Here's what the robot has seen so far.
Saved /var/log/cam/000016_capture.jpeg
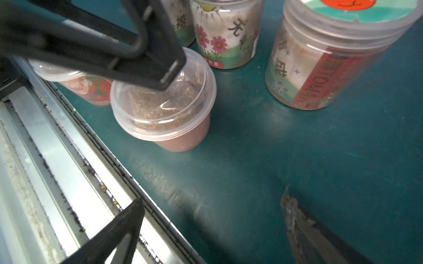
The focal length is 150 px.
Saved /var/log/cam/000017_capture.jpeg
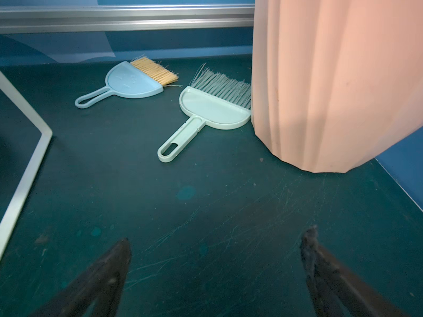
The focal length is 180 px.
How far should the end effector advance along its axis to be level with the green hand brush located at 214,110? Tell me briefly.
The green hand brush located at 214,110: 7.8 inches.
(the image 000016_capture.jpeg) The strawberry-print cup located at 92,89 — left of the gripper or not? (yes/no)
Yes
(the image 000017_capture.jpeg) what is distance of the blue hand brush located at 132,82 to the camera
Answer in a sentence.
The camera is 12.0 inches from the blue hand brush located at 132,82.
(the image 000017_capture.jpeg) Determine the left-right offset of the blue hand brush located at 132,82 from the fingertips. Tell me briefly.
For the blue hand brush located at 132,82: 5.5 inches left.
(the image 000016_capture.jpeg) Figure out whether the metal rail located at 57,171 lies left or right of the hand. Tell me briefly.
Looks like left.
